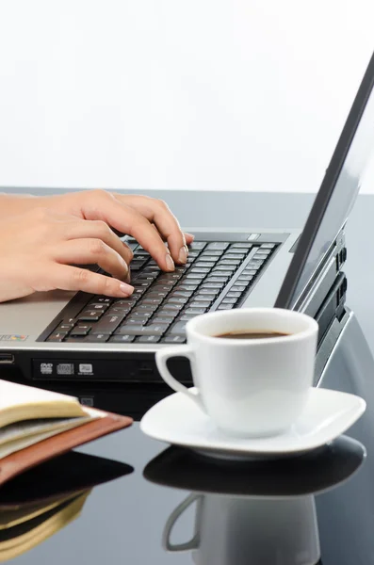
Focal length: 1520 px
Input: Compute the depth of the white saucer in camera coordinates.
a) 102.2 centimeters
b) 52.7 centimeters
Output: a
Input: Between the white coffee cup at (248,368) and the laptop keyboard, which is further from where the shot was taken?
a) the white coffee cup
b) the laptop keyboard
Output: b
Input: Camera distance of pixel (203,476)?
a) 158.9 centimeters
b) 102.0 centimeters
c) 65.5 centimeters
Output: b
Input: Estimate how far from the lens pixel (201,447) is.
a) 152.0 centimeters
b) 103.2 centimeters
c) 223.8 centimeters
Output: b
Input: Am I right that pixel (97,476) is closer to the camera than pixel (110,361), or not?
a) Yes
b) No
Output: a
